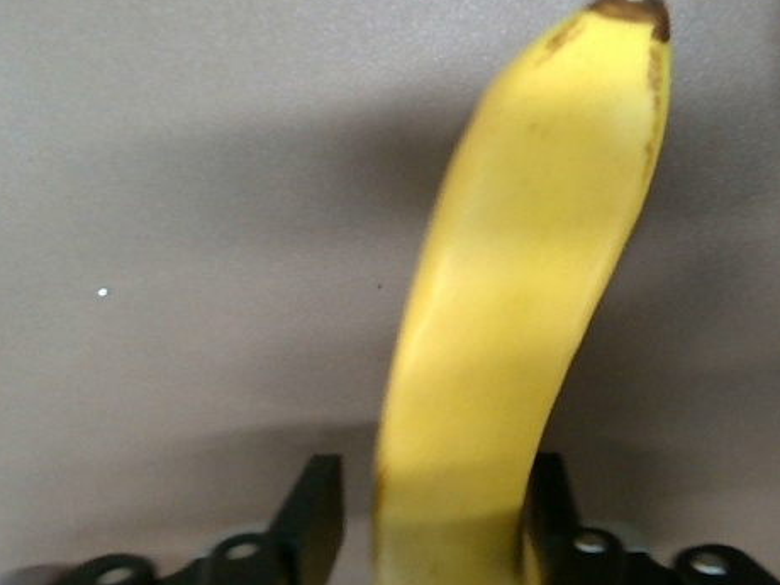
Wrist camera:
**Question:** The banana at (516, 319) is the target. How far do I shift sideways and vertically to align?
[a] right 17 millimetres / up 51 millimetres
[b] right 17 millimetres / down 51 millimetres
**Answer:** a

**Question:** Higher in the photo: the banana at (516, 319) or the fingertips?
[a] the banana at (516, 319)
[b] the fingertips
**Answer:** a

